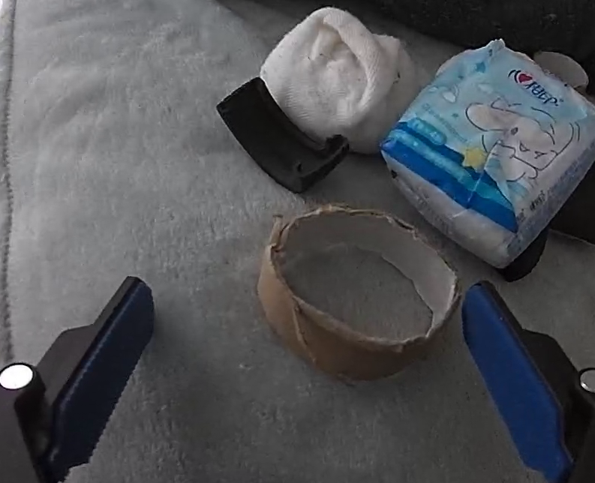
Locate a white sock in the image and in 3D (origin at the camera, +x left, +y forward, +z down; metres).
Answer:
(340,85), at (-0.015, 0.157, -0.055)

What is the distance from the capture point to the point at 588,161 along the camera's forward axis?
13.5 centimetres

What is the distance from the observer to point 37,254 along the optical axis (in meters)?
0.137

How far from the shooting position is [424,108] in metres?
0.143

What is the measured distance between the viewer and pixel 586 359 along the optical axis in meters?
0.131

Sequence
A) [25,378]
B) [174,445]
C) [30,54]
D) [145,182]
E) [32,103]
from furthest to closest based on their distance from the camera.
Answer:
[30,54] > [32,103] > [145,182] > [174,445] > [25,378]

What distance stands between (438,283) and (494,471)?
0.191 ft

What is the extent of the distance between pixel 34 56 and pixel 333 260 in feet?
0.640

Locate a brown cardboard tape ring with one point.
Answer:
(359, 298)

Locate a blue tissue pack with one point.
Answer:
(497, 160)

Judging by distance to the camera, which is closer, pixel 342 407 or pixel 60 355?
pixel 60 355

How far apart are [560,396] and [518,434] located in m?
0.014

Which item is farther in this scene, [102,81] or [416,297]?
[102,81]

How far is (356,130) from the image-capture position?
0.516 ft

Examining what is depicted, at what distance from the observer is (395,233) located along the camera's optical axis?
13.6 cm

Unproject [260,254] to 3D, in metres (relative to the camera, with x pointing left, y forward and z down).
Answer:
(0.011, 0.142, 0.004)

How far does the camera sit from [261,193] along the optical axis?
0.159m

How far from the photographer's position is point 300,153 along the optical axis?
0.525 ft

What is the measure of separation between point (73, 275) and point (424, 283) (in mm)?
108

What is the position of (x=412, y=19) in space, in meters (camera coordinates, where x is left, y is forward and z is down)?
(-0.076, 0.273, -0.144)
